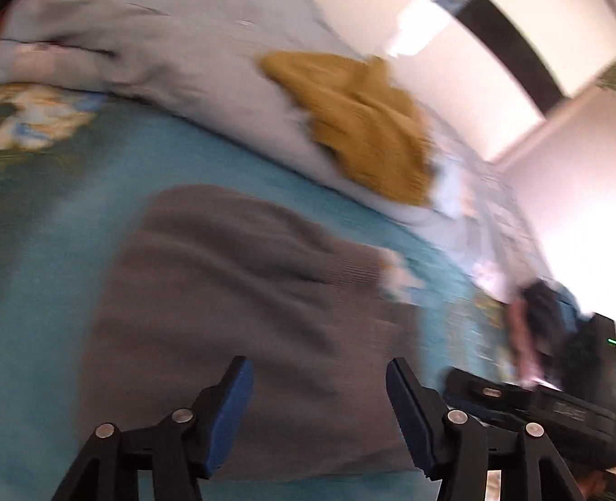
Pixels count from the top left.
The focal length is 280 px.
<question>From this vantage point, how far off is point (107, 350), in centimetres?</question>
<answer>13.9 centimetres</answer>
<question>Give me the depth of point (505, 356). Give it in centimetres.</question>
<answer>40.7 centimetres</answer>
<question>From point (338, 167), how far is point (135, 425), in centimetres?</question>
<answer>34.4 centimetres</answer>
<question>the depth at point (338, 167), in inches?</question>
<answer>13.7 inches</answer>
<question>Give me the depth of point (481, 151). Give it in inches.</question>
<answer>60.0 inches</answer>
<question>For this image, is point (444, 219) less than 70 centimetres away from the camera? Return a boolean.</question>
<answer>true</answer>
